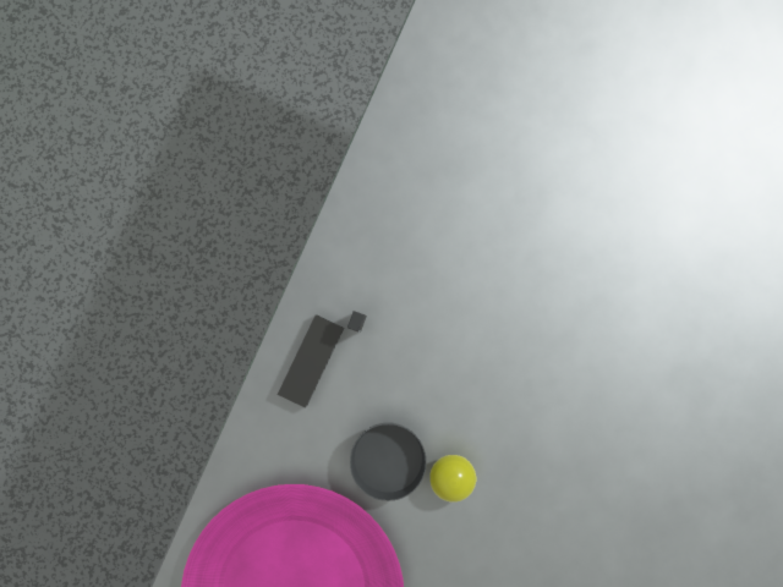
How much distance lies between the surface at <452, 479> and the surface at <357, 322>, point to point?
165 millimeters.
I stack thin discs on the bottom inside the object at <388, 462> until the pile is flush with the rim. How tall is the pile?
22 millimeters.
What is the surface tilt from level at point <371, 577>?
22°.
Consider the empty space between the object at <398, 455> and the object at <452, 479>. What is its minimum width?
6 millimeters.
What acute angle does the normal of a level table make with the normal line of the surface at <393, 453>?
0°.
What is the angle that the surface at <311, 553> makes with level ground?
0°.
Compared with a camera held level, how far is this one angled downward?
87°.
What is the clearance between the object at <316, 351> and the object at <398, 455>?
56 millimeters.
